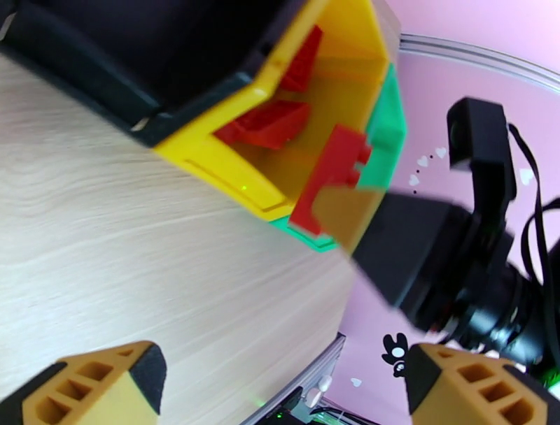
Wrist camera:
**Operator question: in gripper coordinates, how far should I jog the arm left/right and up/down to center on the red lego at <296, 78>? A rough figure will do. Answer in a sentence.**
It's 1 centimeter to the right and 8 centimeters up in the gripper's frame.

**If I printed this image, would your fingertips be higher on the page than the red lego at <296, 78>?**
No.

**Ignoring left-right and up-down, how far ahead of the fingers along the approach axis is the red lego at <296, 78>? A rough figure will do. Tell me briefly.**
19 centimeters in the pointing direction.

